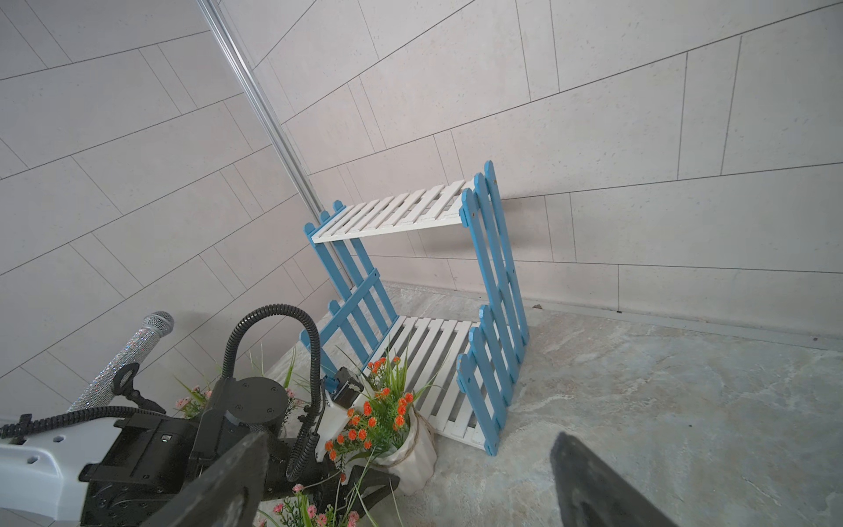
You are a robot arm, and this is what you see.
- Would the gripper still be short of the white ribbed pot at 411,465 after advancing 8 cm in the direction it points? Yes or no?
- Yes.
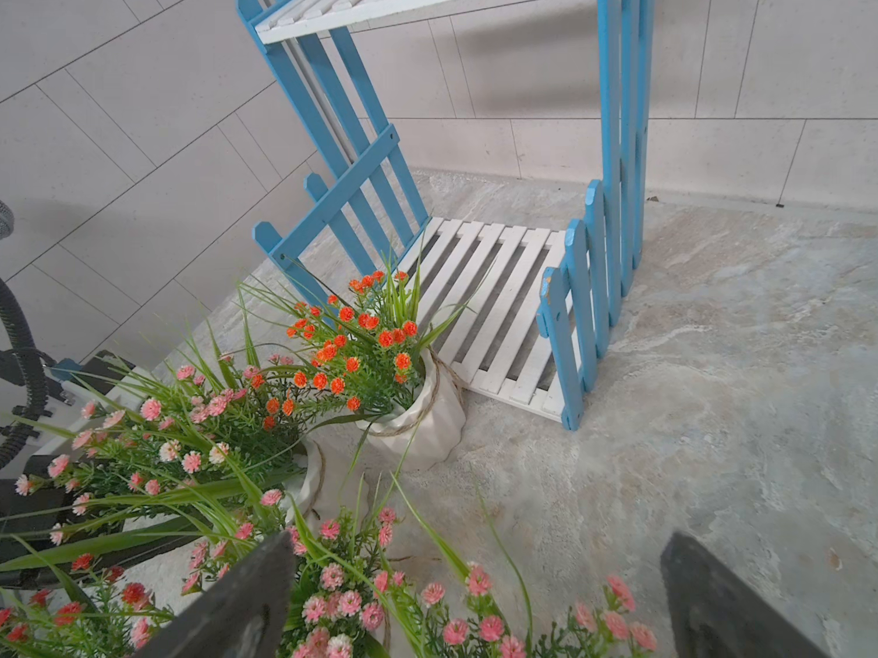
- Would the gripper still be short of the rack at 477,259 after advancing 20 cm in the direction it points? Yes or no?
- Yes.
